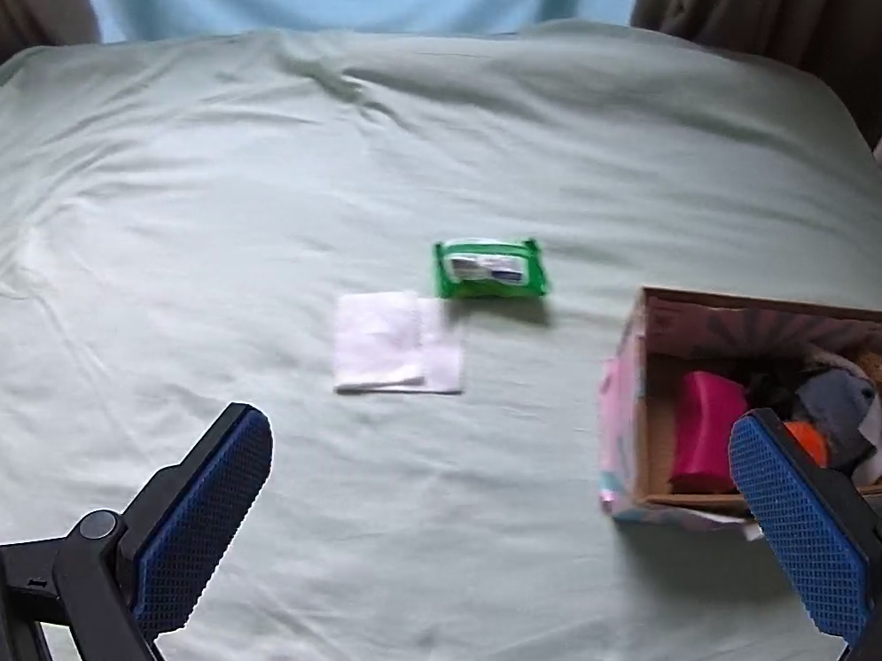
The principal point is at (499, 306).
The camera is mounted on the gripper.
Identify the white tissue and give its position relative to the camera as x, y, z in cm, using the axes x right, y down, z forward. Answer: (-8.9, 6.7, 49.2)
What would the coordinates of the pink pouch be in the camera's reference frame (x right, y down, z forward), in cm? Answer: (17.4, 13.2, 40.3)
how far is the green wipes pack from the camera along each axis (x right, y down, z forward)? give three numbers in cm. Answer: (-0.1, -0.1, 50.6)
